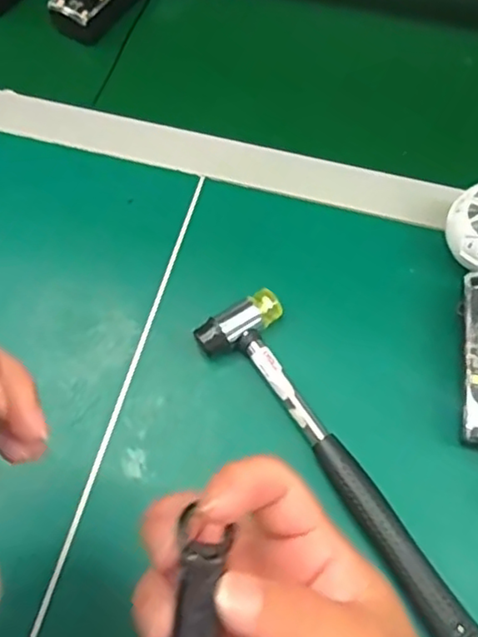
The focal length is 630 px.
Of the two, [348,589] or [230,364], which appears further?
[230,364]

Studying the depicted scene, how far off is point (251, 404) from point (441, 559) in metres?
0.144

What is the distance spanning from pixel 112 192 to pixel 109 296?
0.291 ft

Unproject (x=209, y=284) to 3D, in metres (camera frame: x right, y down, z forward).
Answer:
(-0.021, -0.025, 0.451)

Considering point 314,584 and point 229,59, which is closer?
point 314,584

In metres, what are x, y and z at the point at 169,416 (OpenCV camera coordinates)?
(-0.045, 0.063, 0.414)

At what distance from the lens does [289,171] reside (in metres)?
0.486

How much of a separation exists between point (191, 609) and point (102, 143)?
37.2 cm

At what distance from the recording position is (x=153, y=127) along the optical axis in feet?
1.642

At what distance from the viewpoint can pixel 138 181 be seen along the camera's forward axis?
489 mm

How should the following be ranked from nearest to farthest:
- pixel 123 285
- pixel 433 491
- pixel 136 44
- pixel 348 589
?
pixel 348 589 → pixel 433 491 → pixel 123 285 → pixel 136 44

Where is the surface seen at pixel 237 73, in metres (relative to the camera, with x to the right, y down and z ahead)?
(-0.001, -0.250, 0.630)

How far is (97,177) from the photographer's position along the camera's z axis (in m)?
0.492

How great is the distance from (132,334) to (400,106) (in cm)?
39.7

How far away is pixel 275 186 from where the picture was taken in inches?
19.09

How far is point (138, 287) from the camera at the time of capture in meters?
0.455

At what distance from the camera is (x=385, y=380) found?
16.69 inches

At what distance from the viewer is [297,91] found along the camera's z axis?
644mm

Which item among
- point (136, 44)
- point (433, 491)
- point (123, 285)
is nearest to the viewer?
point (433, 491)

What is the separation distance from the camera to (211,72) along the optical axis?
0.616 metres

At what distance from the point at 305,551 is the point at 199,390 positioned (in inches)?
6.60

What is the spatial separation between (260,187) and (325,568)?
298 mm
